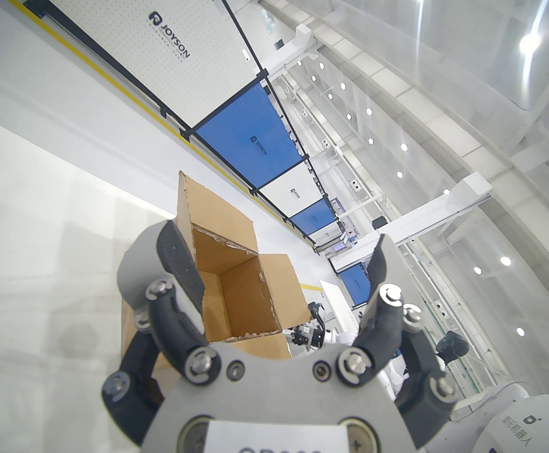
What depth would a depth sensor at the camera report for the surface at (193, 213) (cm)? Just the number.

44

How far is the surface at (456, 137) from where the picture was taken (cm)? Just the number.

435

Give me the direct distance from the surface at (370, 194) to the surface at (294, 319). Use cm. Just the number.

694

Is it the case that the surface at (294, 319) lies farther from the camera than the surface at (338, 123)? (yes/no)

No.

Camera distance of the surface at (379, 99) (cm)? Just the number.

560

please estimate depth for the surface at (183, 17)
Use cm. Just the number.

153

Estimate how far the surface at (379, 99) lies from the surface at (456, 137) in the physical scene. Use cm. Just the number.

231

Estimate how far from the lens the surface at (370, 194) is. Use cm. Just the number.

671

